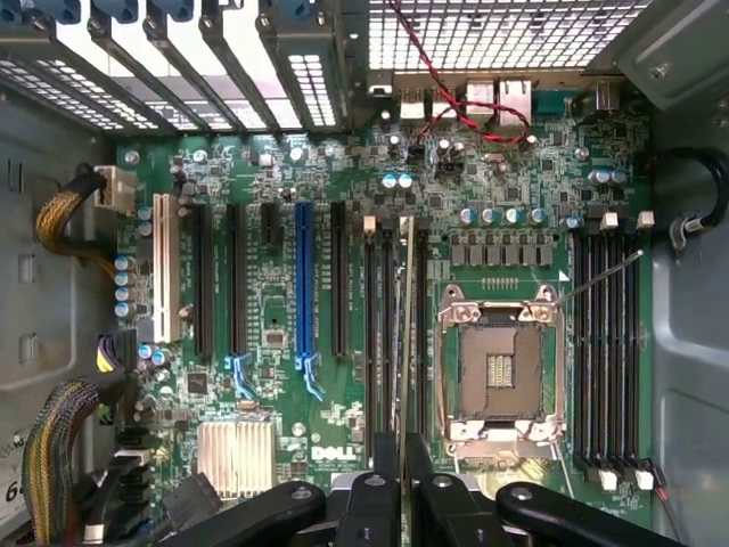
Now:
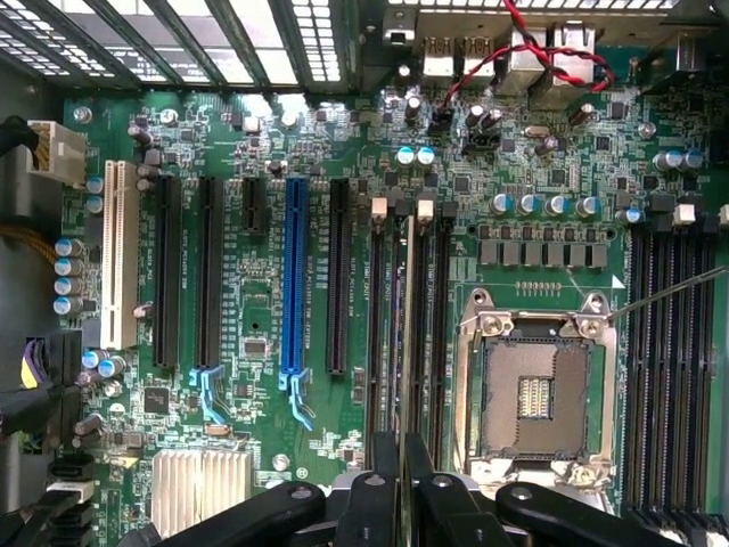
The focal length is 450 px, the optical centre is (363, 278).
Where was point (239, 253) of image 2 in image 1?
[260, 263]
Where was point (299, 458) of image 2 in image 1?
[312, 426]
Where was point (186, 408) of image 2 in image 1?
[221, 388]
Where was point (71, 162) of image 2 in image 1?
[126, 196]
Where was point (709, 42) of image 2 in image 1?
[620, 86]
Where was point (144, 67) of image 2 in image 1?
[178, 117]
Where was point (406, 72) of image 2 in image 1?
[386, 116]
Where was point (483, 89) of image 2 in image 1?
[450, 125]
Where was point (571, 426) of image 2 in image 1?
[530, 393]
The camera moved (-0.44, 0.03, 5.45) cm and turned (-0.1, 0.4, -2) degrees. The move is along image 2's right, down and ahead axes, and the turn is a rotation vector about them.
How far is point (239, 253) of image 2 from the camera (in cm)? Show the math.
Same point in image 1: (260, 263)
Lens distortion: small
With the camera's turn undone = (260, 263) rotated by (0.1, -0.4, 2) degrees = (257, 259)
Parallax in x = 257 - 239 = 18 px
Pixels from centre = 257 - 363 = -106 px
Depth = (focal length · move right - pixels from centre · move ahead) / parallax = (450 · (-0.44) - (-106) · 5.45) / 18 = (-198 - (-577.7)) / 18 = 379.7 / 18 = 21.1 cm
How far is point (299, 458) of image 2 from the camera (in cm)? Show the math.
Same point in image 1: (312, 426)
Lens distortion: small
With the camera's turn undone = (312, 426) rotated by (0.1, -0.4, 2) degrees = (304, 423)
Parallax in y = 423 - 458 = -35 px
Pixels from centre = 423 - 278 = 145 px
Depth = (focal length · move down - pixels from centre · move ahead) / parallax = (450 · 0.03 - 145 · 5.45) / (-35) = (13.5 - 790.25) / (-35) = -776.75 / (-35) = 22.2 cm
